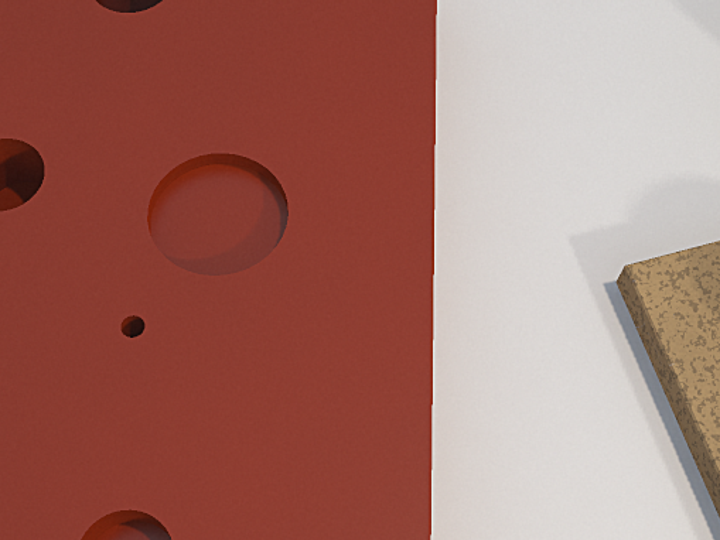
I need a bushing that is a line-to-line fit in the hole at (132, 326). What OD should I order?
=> 0.2 in.
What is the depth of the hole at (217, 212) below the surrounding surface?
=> 0.2 in.
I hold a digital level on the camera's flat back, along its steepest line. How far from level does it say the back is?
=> 28 degrees.
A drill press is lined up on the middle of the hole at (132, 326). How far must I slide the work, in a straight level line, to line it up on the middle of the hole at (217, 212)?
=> 1.3 in.
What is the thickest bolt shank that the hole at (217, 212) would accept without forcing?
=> 1.3 in.
